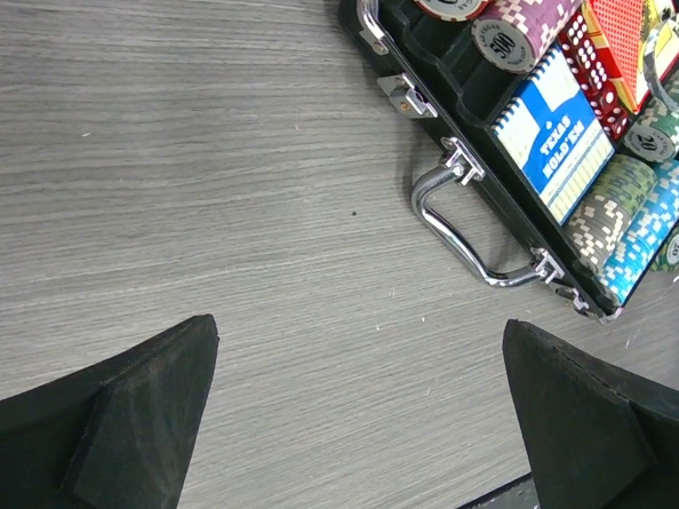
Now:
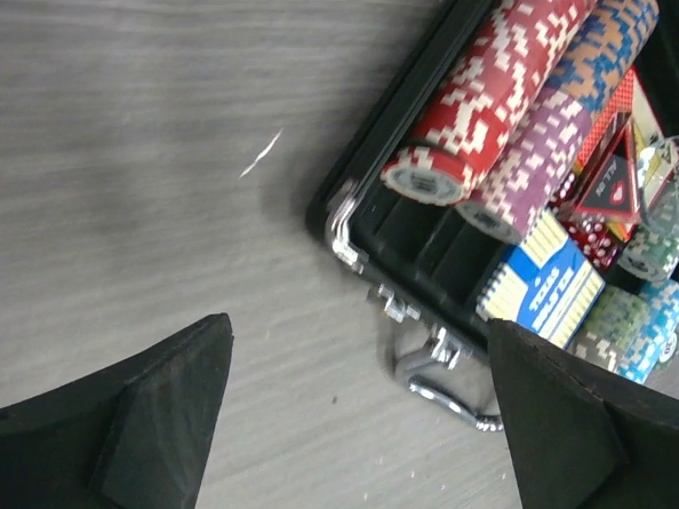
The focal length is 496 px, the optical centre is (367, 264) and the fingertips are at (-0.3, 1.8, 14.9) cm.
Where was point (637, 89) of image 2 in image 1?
out of view
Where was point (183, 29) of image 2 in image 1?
out of view
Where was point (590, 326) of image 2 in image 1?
[598, 190]
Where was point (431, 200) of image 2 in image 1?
[452, 14]
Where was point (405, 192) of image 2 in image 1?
[429, 6]
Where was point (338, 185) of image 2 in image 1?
out of view
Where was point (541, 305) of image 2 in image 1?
[551, 152]
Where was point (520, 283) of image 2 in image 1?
[532, 121]
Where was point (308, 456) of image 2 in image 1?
[326, 265]
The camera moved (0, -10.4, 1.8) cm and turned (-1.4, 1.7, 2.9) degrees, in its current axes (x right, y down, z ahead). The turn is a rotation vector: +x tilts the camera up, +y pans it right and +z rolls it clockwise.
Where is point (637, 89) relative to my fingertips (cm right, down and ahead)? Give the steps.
In image 1: out of view, so can't triangulate
Depth by eye ≈ 27.8 cm
Right of the camera ≈ 15.3 cm
Down from the camera ≈ -9.9 cm
Offset = (right, down, depth) − fingertips = (15.3, -9.9, 27.8) − (-0.3, 1.8, 14.9) = (15.6, -11.7, 12.9) cm
If I closed now, would that point be between the fingertips? no
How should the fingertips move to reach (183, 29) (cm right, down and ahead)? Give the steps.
In image 1: out of view, so can't triangulate
Depth by eye ≈ 17.4 cm
Right of the camera = (x − centre x) × depth / focal length = (183 − 367) × 17.4 / 496 = -6.5 cm
Down from the camera = (y − centre y) × depth / focal length = (29 − 264) × 17.4 / 496 = -8.2 cm
Offset = (right, down, depth) − fingertips = (-6.5, -8.2, 17.4) − (-0.3, 1.8, 14.9) = (-6.2, -10.0, 2.5) cm
If I closed now, would that point be between the fingertips? no
